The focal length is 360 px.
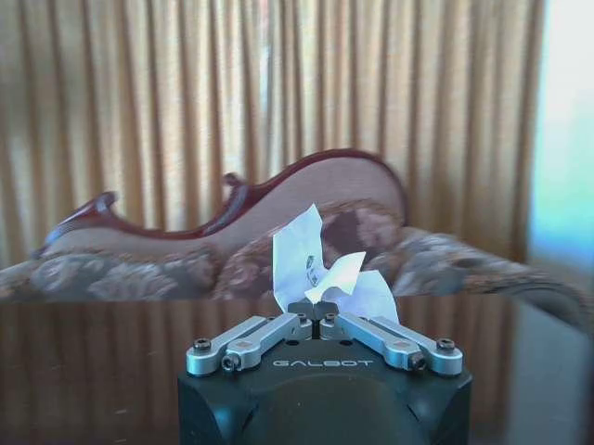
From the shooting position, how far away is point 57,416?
25.9 centimetres

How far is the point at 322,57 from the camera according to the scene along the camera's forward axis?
6.969 feet

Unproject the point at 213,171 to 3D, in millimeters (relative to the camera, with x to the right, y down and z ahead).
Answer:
(-473, -313, 2151)

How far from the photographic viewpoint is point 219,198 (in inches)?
85.60

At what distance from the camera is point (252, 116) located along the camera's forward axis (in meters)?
2.107

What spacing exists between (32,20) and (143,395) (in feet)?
8.121

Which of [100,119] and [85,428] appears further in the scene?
[100,119]

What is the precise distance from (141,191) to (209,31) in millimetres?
995

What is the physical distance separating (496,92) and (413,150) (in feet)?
2.038

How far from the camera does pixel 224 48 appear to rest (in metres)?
2.047

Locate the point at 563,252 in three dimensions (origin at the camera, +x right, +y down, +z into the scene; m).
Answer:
(1.258, 0.131, 1.670)

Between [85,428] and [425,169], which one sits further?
[425,169]

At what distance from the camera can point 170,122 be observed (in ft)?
6.842

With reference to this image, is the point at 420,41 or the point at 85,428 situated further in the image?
the point at 420,41

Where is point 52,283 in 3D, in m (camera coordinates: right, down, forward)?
(-0.894, 0.218, 1.336)

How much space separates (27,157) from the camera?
2082 mm

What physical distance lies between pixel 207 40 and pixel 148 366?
6.916ft

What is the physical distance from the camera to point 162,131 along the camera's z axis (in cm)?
209.7

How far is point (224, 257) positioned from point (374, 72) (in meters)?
1.452

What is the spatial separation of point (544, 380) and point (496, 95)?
2352 mm

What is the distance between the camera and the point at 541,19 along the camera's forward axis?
6.948 feet
